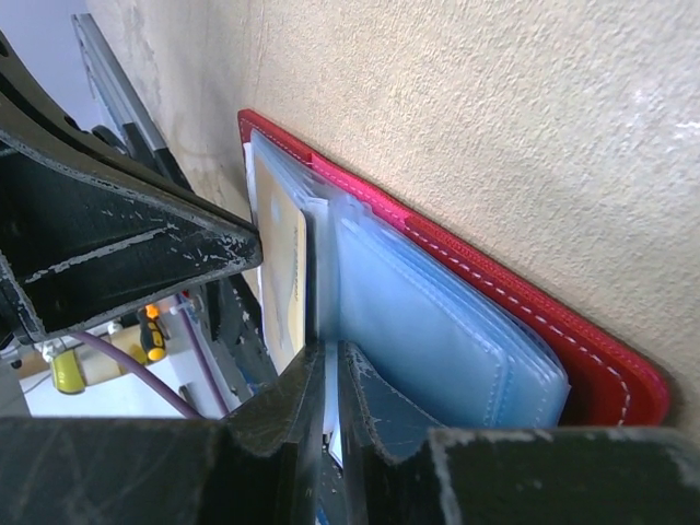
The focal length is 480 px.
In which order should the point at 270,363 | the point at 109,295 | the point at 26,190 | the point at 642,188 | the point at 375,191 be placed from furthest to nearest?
the point at 270,363, the point at 109,295, the point at 26,190, the point at 375,191, the point at 642,188

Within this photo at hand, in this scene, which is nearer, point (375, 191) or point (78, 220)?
point (375, 191)

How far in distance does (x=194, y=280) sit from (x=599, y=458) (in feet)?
0.532

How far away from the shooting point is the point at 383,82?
0.339 ft

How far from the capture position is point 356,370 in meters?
0.109

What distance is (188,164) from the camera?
0.285 m

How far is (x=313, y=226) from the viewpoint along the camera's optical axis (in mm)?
135

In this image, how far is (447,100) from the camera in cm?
8.9

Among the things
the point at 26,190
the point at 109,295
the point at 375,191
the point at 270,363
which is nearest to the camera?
the point at 375,191

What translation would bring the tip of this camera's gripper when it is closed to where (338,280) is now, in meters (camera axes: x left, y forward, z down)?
(-0.003, -0.006, -0.023)

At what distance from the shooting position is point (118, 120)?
0.465m

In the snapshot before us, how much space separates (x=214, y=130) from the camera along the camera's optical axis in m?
0.219

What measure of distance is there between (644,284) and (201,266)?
0.480 ft

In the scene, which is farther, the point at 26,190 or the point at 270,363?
the point at 270,363

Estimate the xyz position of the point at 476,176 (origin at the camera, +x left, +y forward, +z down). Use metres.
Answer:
(-0.023, 0.088, -0.016)

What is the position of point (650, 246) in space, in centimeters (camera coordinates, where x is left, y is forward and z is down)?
(-4.1, 6.5, -0.2)

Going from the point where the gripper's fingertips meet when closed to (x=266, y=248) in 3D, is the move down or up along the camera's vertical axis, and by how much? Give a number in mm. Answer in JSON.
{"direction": "up", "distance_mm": 33}

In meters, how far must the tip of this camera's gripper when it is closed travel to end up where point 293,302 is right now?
0.025

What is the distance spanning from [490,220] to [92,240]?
0.137m

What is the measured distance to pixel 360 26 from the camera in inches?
4.08

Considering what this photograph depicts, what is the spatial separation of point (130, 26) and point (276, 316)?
0.239 metres

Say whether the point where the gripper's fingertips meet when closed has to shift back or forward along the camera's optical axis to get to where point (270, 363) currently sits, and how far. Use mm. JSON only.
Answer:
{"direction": "forward", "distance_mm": 106}

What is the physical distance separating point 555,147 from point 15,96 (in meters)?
0.166

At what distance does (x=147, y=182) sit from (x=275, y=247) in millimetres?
52

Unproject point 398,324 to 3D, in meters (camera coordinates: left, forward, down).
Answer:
(-0.012, 0.118, 0.015)

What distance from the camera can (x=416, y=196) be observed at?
106 mm

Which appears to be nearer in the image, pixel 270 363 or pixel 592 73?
pixel 592 73
